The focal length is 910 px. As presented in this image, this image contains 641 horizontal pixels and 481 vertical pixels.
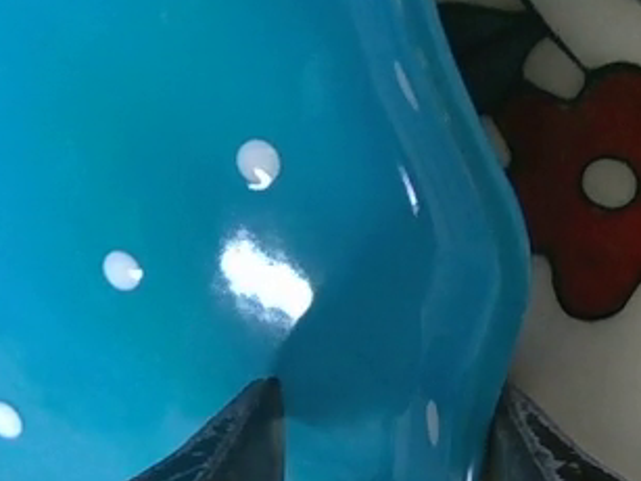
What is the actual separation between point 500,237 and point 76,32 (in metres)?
0.069

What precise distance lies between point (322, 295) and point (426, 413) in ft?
0.079

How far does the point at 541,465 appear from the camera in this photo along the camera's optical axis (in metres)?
0.100

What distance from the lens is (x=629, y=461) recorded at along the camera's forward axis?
138mm

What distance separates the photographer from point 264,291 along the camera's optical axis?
143 millimetres

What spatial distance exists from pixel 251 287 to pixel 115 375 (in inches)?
1.35

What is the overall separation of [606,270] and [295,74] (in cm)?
5.4

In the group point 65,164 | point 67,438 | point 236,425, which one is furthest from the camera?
point 67,438

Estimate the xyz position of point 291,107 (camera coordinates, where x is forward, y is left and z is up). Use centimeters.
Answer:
(13.0, 0.4, 1.9)

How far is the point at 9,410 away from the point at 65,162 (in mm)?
54

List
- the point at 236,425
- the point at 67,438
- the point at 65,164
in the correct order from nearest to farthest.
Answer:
the point at 236,425
the point at 65,164
the point at 67,438

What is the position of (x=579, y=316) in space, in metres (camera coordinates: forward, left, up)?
(0.138, -0.041, -0.012)

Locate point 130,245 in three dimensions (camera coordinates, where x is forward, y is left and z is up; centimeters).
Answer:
(14.9, 3.0, -0.1)

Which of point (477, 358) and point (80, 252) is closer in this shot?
point (477, 358)

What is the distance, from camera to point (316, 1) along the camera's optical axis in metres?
0.122

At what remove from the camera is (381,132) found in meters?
0.126

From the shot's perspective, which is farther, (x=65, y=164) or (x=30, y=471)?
(x=30, y=471)

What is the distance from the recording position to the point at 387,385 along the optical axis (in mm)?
140

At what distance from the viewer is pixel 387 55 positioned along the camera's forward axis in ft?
0.394

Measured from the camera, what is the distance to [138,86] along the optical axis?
13.8cm

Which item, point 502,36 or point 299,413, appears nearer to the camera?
point 502,36

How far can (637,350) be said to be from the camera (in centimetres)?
13.4
